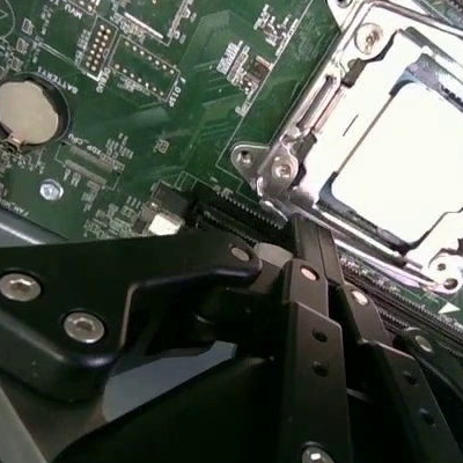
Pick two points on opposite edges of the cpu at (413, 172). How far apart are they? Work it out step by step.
True size: about 4.3 cm
Endpoints: (375, 224), (458, 112)
Size in the image = sqrt((458 - 375)^2 + (224 - 112)^2) = 139 px
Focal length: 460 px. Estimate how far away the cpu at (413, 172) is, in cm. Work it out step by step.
Depth = focal length * true size / size in the image = 460 * 4.3 / 139 = 14.2 cm
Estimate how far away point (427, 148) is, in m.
0.14
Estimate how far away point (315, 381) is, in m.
0.08
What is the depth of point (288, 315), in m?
0.09
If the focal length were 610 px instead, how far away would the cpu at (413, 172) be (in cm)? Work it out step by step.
Depth = focal length * true size / size in the image = 610 * 4.3 / 139 = 18.9 cm
